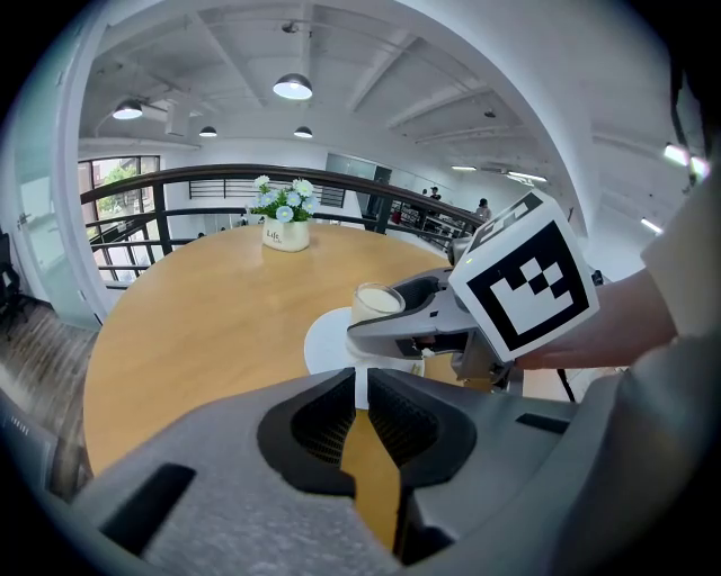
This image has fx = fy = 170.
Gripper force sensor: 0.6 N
> Report the depth value at the cup near (376, 302). [cm]
17.6 cm
> I'd like the distance from the camera to the point at (334, 340). [cm]
21.3 cm
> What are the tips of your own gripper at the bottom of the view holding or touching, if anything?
Apparently the edge of something white
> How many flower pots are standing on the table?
There is one flower pot on the table.
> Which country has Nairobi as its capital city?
Nairobi is the capital city of Kenya.
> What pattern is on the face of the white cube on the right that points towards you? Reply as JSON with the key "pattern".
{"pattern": "black and white square fiducial marker"}
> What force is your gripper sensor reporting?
The gripper force sensor is reporting 0.6 N.
> Is the point at (367, 215) or the point at (317, 214) the nearer one?
the point at (317, 214)
> If I'm looking through this camera, how far away is the dish near (328, 344)? [cm]
20.5 cm
